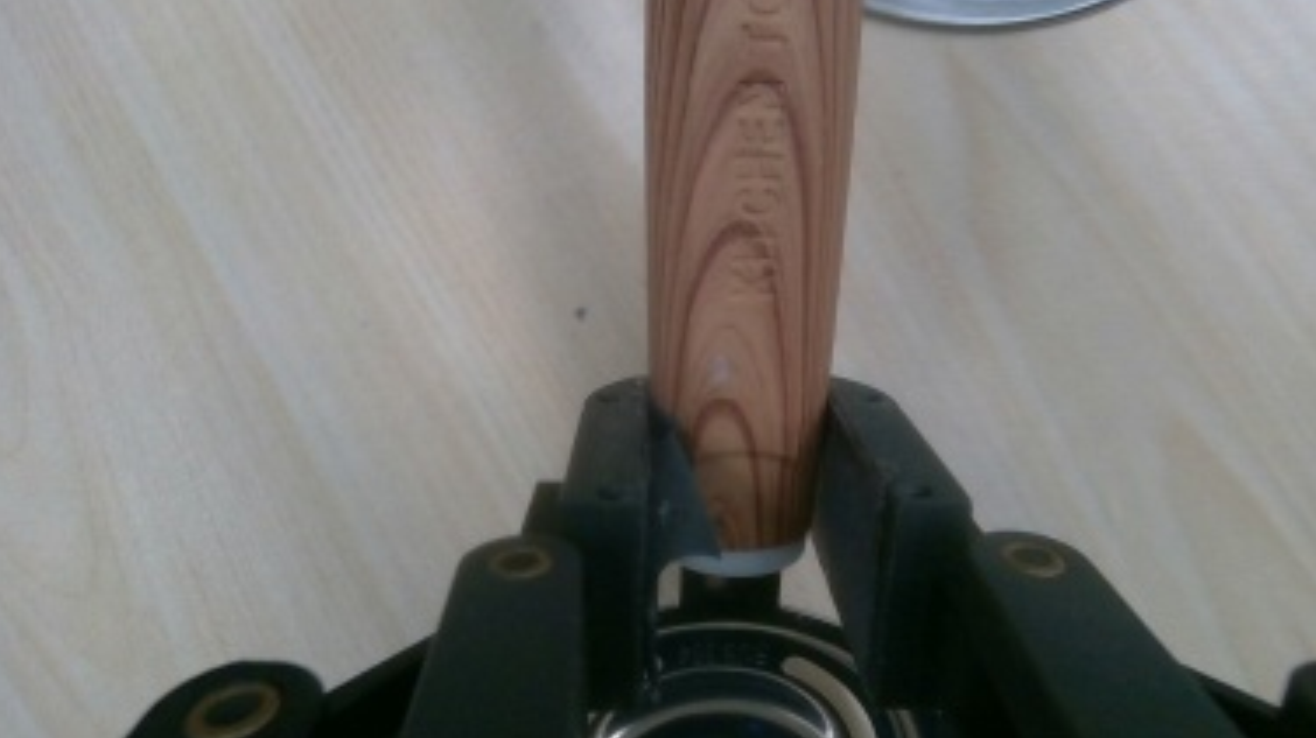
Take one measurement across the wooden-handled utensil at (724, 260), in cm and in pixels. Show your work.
Physical span ≈ 2.1 cm
Edge pixels: (649, 260), (838, 260)
Span in pixels = 838 − 649 = 189 px
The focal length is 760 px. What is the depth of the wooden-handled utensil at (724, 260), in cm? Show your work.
Depth = focal length × physical span ÷ span in pixels = 760 × 2.1 ÷ 189 = 8.4 cm
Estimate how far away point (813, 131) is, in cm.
7.8
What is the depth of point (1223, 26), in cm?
16.1
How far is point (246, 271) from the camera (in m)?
0.15
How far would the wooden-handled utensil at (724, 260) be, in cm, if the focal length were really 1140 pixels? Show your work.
Depth = focal length × physical span ÷ span in pixels = 1140 × 2.1 ÷ 189 = 12.7 cm
